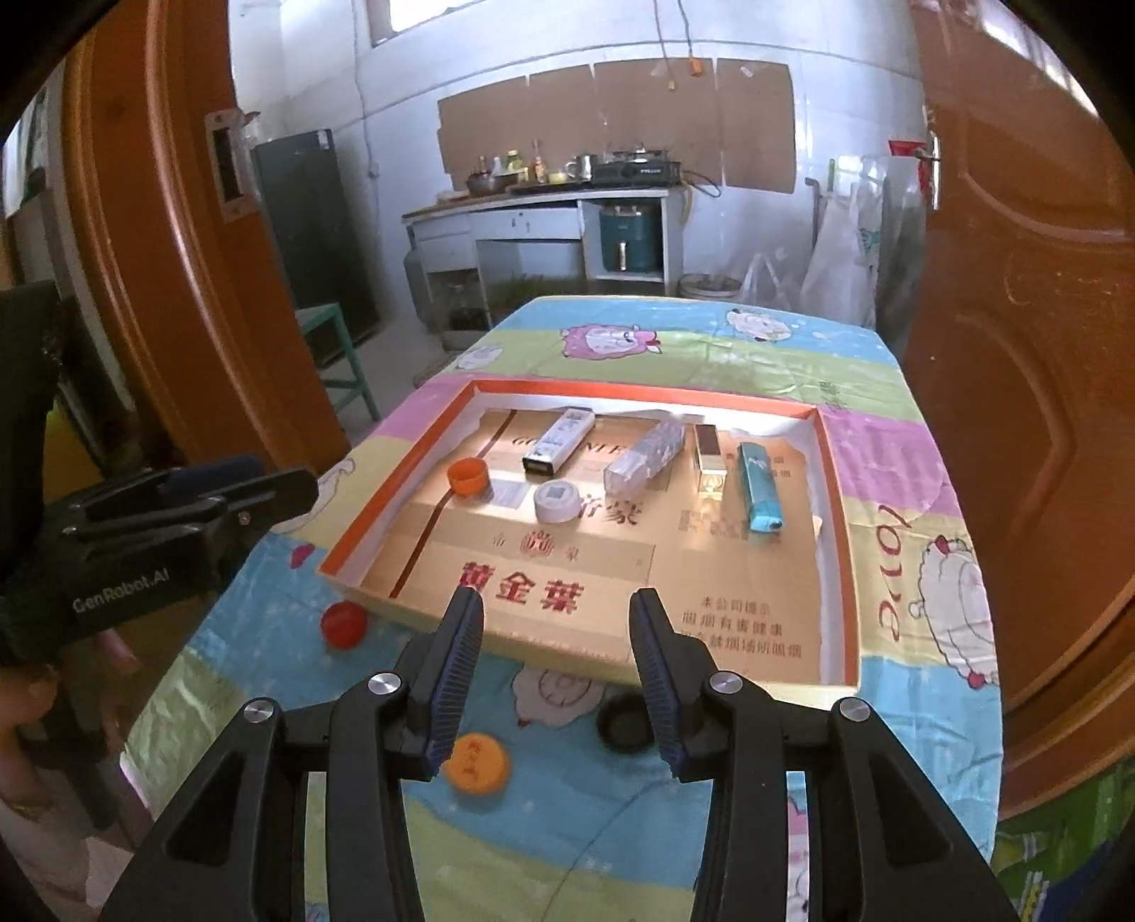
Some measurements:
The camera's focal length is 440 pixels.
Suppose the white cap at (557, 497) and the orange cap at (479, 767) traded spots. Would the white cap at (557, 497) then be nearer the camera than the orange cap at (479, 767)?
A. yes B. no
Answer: A
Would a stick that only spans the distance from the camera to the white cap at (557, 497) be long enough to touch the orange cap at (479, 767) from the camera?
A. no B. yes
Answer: B
